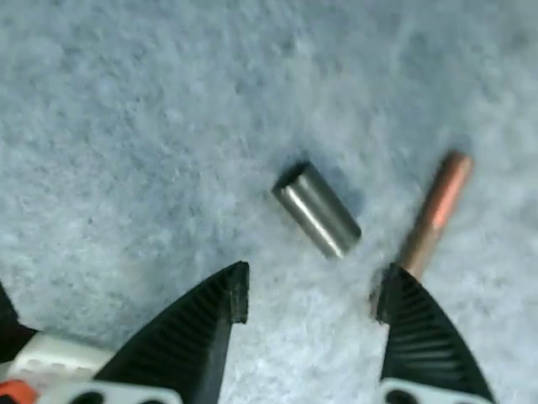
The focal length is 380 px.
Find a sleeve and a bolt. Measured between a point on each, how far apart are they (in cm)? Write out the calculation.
Sleeve: at (319, 209), depth ≈ 13.4 cm
Bolt: at (435, 215), depth ≈ 14.0 cm
Gap in the image plane ≈ 4.3 cm
Depth gap = 14.0 - 13.4 = 0.6 cm
Straight-line distance = √(gap in the image plane² + depth gap²) = √(4.3² + 0.6²) = 4.3 cm
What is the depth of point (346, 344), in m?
0.178
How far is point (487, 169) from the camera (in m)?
0.141
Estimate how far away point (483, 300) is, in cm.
16.4
